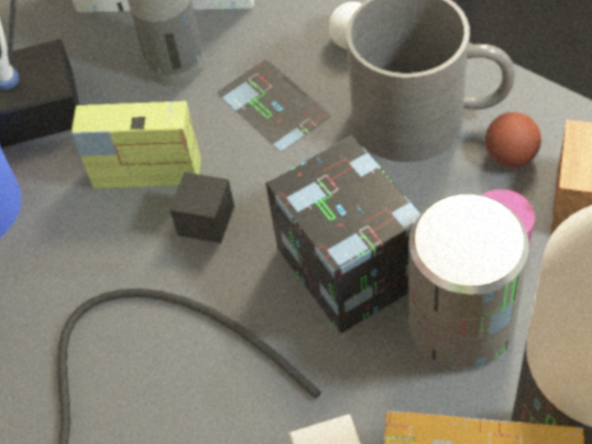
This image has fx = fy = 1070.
(1) Can you tell if the ball @ (513,139) is more than 450 mm away from the camera? Return a boolean.
Solution: true
(2) How much distance separates the camera from the card @ (273,105)? No need to be exact.
Solution: 884 mm
(3) Tell me the distance between the camera and the surface at (586,351). No need to be exact.
Solution: 493 mm
